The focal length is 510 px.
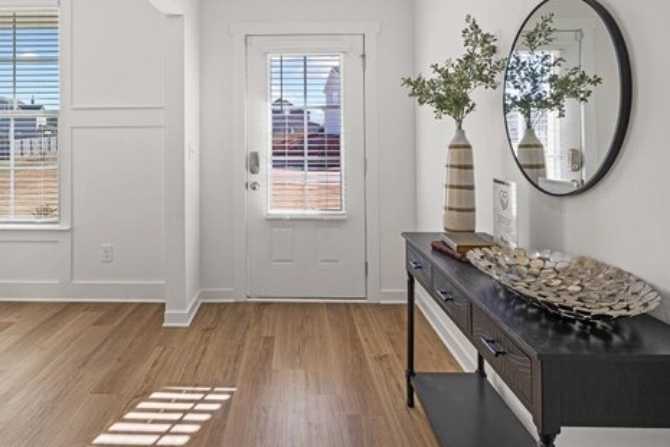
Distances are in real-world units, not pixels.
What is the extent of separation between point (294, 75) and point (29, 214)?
7.94 ft

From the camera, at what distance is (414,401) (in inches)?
96.6

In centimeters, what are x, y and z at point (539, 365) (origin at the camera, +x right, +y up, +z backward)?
(43, -29, -109)

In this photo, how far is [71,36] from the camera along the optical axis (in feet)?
13.1

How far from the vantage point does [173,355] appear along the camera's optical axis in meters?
3.08

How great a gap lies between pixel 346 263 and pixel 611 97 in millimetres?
2875

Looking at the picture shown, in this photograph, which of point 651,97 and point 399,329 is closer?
point 651,97

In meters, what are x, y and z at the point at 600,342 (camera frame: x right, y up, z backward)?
(0.57, -0.26, -1.12)

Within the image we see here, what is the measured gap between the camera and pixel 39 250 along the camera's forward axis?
4166mm

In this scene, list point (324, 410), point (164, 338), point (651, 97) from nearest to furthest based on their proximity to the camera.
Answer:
1. point (651, 97)
2. point (324, 410)
3. point (164, 338)

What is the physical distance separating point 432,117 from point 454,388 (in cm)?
184

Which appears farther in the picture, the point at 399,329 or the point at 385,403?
the point at 399,329

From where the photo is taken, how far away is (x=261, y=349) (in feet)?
10.3

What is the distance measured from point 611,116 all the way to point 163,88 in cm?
324

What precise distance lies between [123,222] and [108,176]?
1.26 feet

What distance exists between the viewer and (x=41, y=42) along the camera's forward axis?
405 centimetres

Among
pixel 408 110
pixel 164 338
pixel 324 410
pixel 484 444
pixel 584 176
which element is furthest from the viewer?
pixel 408 110

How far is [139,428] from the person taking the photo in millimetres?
2262

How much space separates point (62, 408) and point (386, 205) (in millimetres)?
2547

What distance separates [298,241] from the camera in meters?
4.11

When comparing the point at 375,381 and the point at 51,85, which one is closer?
the point at 375,381

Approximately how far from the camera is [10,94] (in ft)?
13.4

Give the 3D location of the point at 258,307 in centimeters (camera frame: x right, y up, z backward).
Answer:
(-59, -64, -398)
